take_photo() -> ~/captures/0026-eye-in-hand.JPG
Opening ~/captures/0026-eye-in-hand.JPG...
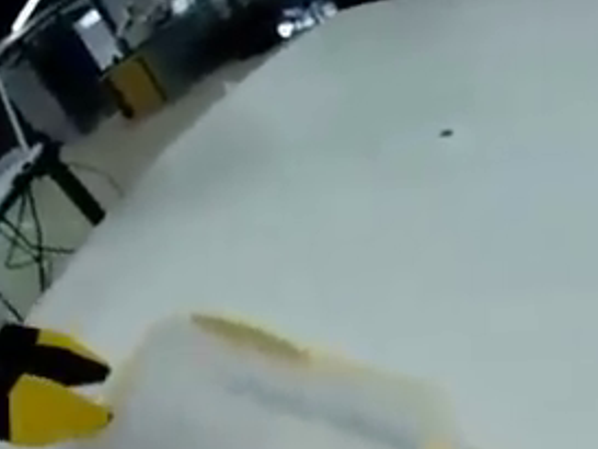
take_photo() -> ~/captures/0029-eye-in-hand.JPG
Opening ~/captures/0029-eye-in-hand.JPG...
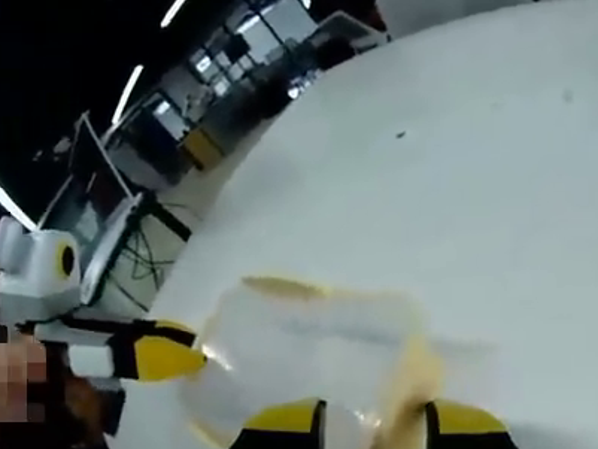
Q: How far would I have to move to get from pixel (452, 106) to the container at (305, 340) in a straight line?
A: about 12.9 in
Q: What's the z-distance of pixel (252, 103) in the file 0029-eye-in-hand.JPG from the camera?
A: about 191.8 in
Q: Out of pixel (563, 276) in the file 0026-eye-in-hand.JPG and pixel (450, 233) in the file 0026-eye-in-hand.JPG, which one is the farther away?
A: pixel (450, 233) in the file 0026-eye-in-hand.JPG
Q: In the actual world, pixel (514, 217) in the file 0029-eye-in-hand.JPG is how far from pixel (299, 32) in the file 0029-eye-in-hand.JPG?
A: about 202.2 in
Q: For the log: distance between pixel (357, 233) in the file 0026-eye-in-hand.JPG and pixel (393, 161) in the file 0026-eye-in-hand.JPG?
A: about 3.5 in
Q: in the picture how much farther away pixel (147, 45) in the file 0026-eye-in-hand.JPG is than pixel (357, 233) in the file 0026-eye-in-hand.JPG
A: about 169.3 in
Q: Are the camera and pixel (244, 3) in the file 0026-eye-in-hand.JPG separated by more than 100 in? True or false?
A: true
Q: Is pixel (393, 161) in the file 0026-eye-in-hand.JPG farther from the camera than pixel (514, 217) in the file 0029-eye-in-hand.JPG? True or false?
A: true
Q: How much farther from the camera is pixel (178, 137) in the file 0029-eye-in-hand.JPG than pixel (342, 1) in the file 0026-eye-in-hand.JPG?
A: 38.1 in
